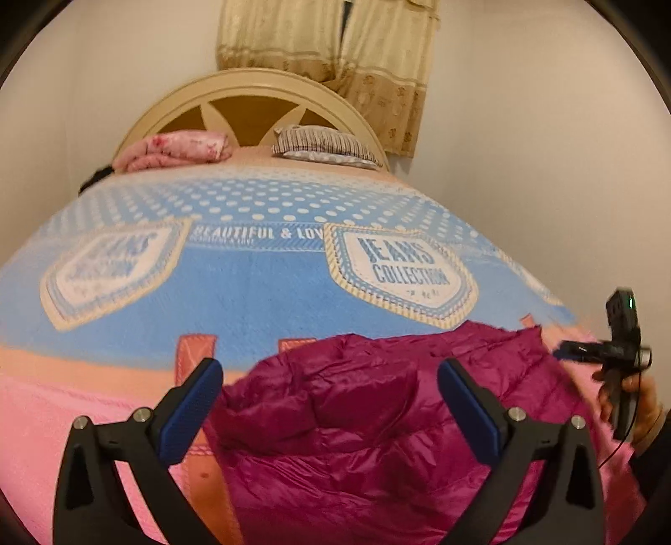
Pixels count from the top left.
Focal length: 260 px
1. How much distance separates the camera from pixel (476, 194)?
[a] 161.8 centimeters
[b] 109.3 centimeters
a
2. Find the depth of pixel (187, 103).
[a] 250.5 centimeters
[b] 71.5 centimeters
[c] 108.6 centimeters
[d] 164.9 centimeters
c
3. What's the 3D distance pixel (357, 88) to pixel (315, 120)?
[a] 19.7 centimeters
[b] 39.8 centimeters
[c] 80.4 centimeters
b
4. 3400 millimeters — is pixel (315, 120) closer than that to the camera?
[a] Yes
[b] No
a
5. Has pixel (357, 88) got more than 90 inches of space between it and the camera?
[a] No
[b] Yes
a
